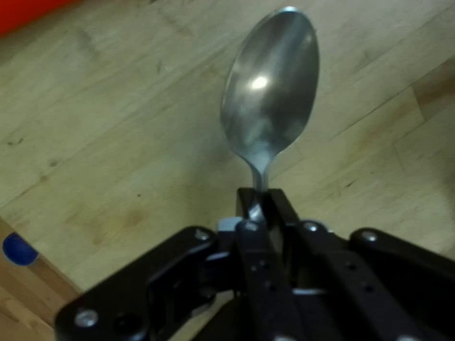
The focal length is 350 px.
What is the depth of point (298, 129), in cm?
16.1
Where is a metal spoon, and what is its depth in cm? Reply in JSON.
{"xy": [271, 82], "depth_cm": 15.0}
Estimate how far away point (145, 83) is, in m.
0.158
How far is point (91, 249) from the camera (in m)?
0.184
